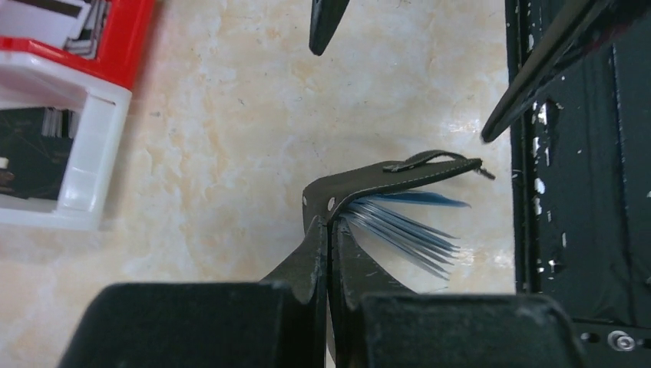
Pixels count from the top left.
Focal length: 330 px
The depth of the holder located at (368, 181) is 6.4 in.
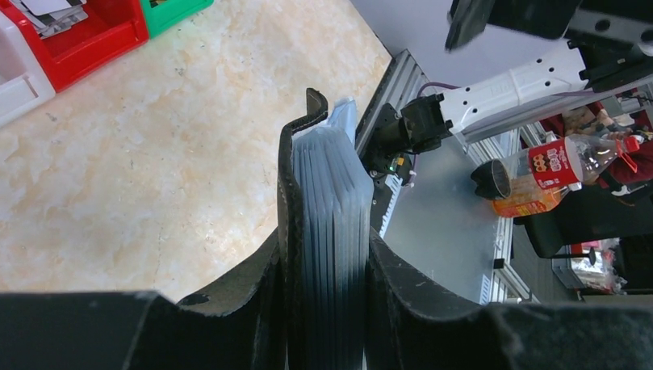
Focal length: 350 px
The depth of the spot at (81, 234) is 13.1 in.
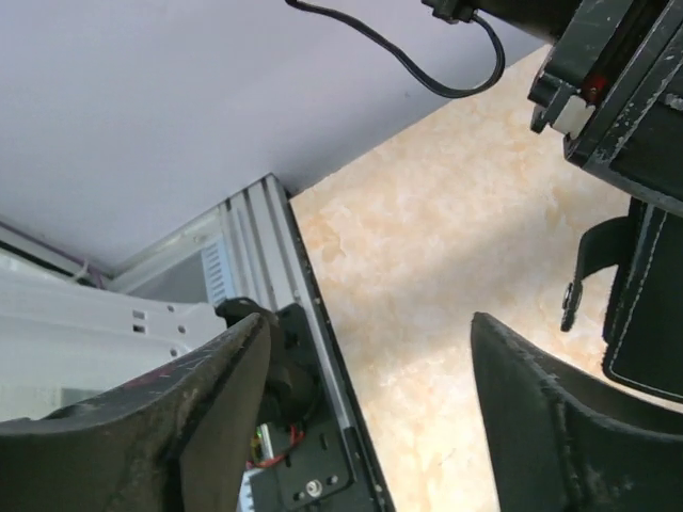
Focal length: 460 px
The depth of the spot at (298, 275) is 21.5 in.
